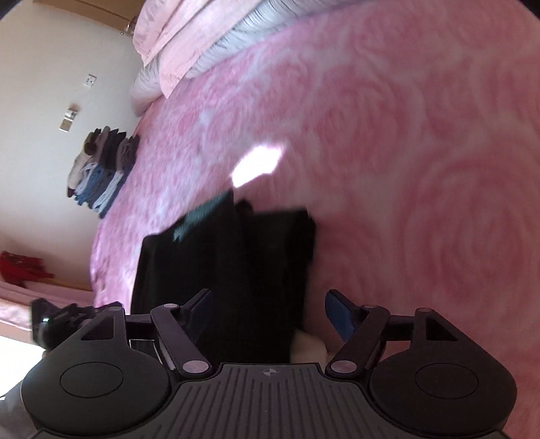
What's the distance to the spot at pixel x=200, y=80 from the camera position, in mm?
The spot at pixel x=200, y=80 sits about 561 millimetres away.
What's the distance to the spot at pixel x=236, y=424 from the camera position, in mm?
The spot at pixel x=236, y=424 sits about 40 millimetres away.
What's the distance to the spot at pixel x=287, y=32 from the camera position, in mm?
The spot at pixel x=287, y=32 sits about 296 millimetres away.
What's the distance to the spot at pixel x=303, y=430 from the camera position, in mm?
The spot at pixel x=303, y=430 sits about 38 millimetres away.
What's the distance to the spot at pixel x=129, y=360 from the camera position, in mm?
The spot at pixel x=129, y=360 sits about 55 millimetres away.
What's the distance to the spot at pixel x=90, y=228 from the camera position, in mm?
The spot at pixel x=90, y=228 sits about 1698 millimetres away.
